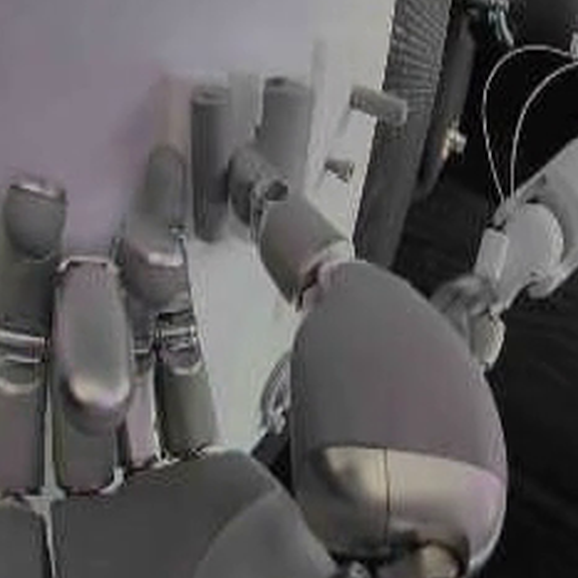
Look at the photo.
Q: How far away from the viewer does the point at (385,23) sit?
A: 27.5 cm.
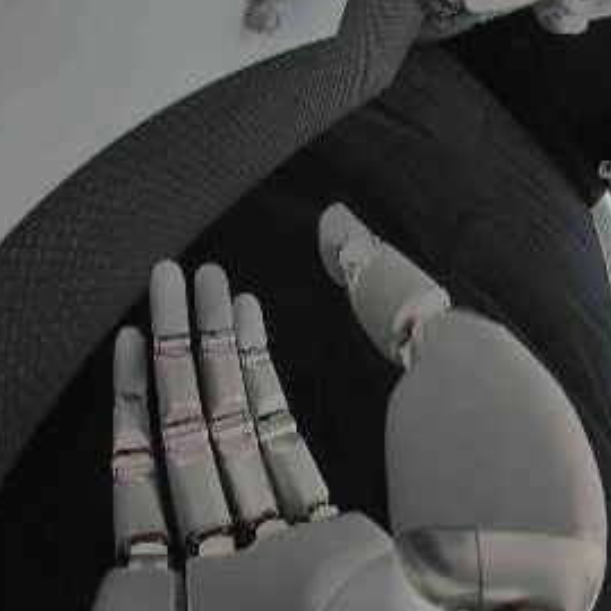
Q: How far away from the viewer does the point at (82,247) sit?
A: 17.5 cm.
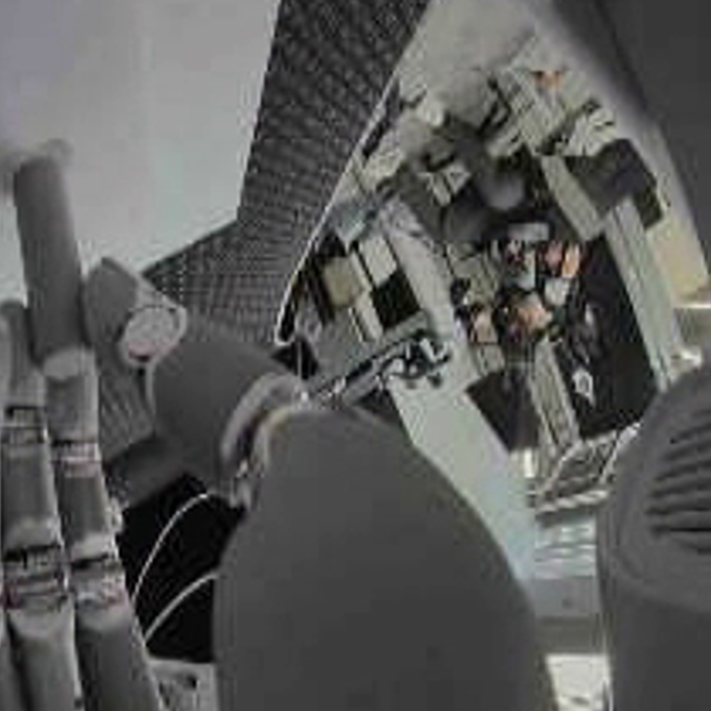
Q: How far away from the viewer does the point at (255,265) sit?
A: 32.9 cm.
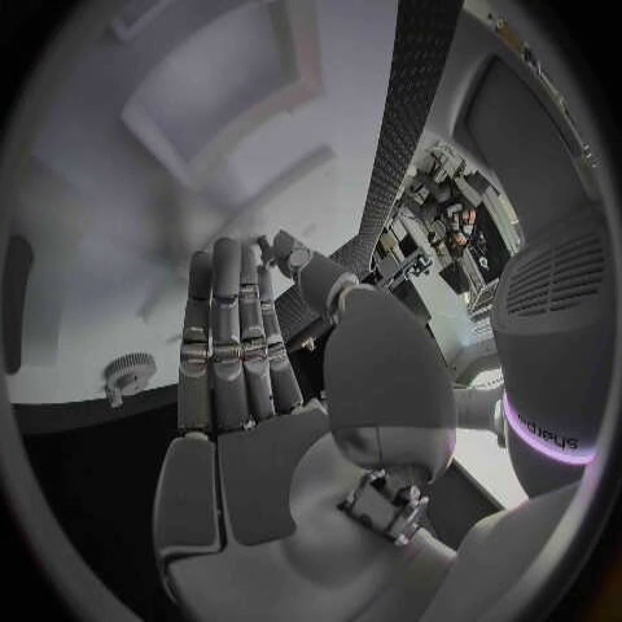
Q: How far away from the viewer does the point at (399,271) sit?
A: 129.1 cm.
